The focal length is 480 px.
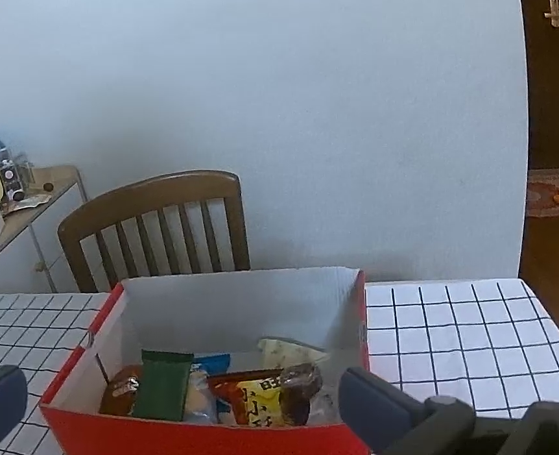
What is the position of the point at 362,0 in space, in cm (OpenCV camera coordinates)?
(22.4, -55.4, 108.7)

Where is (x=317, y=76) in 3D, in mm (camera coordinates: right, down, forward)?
(105, -379, 1179)

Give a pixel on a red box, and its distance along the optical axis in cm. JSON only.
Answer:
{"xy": [222, 449], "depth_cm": 34.3}

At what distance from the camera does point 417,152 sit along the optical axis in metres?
1.247

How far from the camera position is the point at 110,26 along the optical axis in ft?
3.737

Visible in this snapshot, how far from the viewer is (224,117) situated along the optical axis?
1.239 m

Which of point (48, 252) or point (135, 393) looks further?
point (48, 252)

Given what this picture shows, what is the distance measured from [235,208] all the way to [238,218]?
2.8 centimetres

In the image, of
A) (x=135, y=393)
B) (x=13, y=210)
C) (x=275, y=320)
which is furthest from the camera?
(x=13, y=210)

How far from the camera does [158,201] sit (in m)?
1.137

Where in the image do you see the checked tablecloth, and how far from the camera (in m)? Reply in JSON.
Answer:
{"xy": [468, 335], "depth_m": 0.541}

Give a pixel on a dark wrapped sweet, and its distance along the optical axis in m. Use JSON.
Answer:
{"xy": [299, 384], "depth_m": 0.396}

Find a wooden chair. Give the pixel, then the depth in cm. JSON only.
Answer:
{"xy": [168, 196], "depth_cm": 114.2}

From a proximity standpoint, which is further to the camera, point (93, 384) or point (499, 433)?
point (93, 384)

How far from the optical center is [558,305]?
1745 mm

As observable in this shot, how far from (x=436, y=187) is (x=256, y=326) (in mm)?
902

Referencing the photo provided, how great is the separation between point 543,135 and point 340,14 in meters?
2.239

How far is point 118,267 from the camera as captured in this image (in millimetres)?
1162

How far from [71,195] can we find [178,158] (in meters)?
0.317

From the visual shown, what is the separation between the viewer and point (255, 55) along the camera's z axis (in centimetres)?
116.5

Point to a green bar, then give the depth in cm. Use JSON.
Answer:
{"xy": [163, 381], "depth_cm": 43.5}

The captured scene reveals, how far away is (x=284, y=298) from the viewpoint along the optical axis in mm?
531
